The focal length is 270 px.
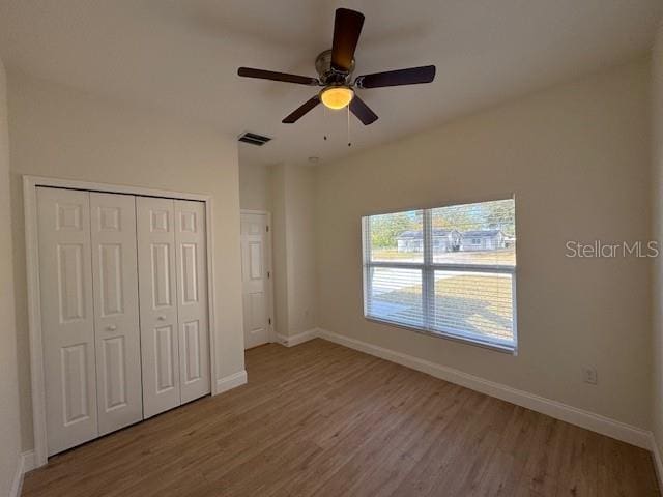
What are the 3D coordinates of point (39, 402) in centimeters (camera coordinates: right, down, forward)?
(-204, 107, 189)

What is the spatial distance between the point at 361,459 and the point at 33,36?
10.9 feet

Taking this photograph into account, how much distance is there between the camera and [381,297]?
11.8 feet

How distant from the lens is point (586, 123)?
6.88ft

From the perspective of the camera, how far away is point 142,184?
2357mm

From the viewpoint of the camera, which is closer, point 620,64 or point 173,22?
point 173,22

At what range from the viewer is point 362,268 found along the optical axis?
3760 mm

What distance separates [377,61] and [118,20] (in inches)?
59.6

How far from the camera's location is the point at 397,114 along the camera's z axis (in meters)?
2.61

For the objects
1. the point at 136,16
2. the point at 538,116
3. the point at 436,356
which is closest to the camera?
the point at 136,16

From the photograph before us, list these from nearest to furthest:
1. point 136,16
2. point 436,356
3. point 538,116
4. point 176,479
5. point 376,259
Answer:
point 136,16
point 176,479
point 538,116
point 436,356
point 376,259

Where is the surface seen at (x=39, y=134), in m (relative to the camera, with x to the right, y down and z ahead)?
(-2.09, -0.82, 1.94)

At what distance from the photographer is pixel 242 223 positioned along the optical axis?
400cm

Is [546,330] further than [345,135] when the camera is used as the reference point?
No

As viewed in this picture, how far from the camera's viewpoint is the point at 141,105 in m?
2.29

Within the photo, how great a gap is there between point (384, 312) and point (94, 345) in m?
2.93

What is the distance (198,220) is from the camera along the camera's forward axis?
2701 millimetres

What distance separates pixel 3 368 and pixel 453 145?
385cm

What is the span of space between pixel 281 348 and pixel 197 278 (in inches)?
72.5

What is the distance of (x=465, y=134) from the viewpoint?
272cm

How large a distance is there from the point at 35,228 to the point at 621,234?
4196mm

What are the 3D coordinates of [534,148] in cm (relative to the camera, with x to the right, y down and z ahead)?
(174, -86, 233)

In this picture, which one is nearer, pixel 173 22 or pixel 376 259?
pixel 173 22
